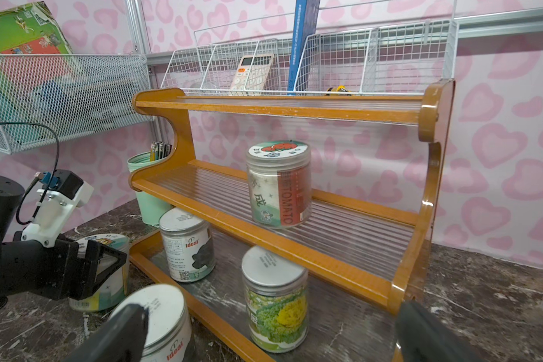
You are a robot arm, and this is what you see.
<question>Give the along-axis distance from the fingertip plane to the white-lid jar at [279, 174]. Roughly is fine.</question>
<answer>207 mm</answer>
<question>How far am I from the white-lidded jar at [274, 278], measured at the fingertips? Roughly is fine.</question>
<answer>224 mm</answer>
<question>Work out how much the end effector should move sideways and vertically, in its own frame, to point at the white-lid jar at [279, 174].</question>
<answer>11 mm to the right, 52 mm down</answer>
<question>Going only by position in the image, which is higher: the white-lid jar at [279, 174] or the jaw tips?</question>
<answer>the white-lid jar at [279, 174]</answer>
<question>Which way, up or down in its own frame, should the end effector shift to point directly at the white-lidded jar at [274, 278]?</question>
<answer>down</answer>
